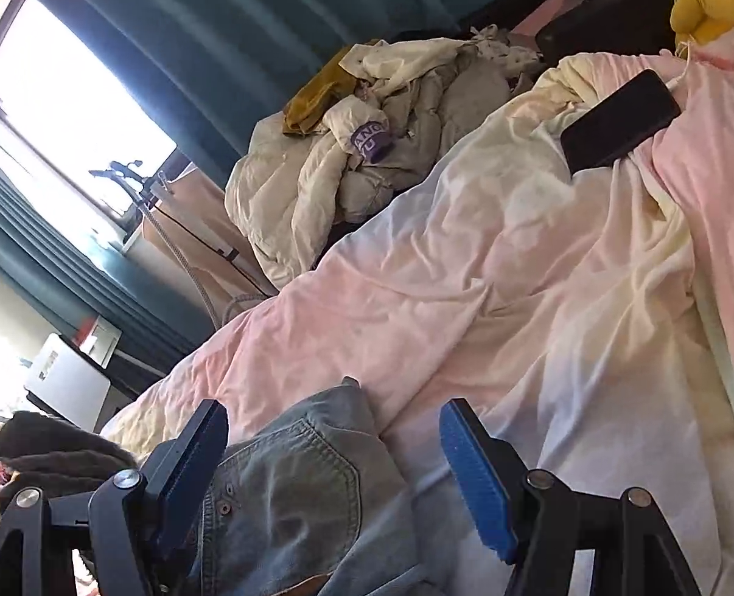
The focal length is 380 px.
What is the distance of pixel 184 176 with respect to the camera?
4.253 feet

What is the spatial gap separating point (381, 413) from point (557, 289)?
176mm

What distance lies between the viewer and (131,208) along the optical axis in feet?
4.946

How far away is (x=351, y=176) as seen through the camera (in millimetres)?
864

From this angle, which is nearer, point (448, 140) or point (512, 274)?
point (512, 274)

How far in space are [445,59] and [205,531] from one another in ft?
3.129

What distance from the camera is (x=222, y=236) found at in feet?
4.379

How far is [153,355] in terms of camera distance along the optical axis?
5.757ft

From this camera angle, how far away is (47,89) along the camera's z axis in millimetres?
1024

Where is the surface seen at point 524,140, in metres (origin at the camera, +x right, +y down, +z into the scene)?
(0.186, -0.181, 0.376)

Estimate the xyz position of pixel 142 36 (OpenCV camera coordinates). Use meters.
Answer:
(-0.764, -0.946, 0.898)

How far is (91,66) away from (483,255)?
5.650 feet

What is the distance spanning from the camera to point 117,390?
1.361m

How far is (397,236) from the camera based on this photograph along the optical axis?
1.381ft

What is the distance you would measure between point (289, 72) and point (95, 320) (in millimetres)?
1493

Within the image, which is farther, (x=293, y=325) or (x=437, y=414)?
(x=293, y=325)

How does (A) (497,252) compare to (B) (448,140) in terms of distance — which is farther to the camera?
(B) (448,140)
